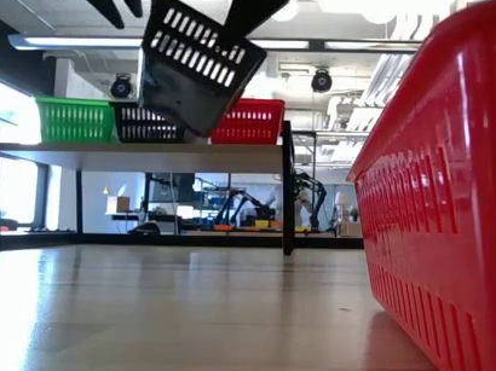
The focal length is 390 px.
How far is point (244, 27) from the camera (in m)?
0.355
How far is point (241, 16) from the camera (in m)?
0.351
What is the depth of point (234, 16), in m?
0.350
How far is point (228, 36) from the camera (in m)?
0.359
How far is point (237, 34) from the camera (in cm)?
35.8
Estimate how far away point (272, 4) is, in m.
0.345
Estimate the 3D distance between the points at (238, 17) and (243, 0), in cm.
1.4
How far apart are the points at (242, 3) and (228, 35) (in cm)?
3.1
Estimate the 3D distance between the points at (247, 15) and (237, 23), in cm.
1.1
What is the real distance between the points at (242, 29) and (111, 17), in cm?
16.0
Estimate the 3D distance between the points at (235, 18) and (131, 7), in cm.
13.3
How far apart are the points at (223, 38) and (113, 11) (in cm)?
14.9
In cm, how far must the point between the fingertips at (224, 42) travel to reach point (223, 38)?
0.6
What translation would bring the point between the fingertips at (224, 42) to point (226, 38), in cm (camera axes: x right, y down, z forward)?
0.3, -0.2, -0.6
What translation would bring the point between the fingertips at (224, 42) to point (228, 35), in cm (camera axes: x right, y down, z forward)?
0.5, -0.4, -0.7
